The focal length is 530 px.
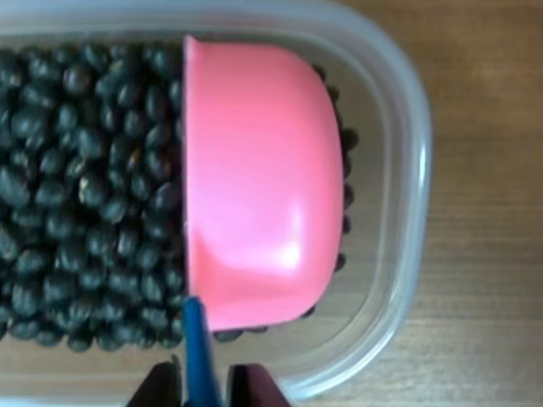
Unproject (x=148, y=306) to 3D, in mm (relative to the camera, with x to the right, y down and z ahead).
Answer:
(-39, 32, 163)

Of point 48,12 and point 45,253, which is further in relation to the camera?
point 45,253

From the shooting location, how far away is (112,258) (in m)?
0.158

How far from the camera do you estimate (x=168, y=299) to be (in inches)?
6.42

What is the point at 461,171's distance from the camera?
235mm

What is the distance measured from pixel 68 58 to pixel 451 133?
157 mm

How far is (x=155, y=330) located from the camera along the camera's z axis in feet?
0.545

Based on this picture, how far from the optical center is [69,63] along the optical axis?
0.475 feet

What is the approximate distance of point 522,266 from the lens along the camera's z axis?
0.255 metres

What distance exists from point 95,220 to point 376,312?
0.089 meters

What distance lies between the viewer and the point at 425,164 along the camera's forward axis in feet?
0.492

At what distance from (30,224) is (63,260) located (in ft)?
0.048

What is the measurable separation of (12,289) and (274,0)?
0.361 feet

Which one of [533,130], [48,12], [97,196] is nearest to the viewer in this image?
[48,12]

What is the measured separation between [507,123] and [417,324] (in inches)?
3.78

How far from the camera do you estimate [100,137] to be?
0.487 ft

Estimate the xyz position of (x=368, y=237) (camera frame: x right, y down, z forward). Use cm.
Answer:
(4.1, 1.4, 23.5)

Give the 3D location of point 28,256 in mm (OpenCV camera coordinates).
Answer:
(-71, 16, 149)

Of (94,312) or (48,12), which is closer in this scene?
(48,12)

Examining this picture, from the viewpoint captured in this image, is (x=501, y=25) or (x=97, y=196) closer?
(x=97, y=196)

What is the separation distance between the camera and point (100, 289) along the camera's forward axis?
0.529 feet

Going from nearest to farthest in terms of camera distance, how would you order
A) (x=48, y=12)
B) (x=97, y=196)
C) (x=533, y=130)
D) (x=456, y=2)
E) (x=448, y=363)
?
(x=48, y=12), (x=97, y=196), (x=456, y=2), (x=533, y=130), (x=448, y=363)

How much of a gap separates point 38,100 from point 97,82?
17 mm
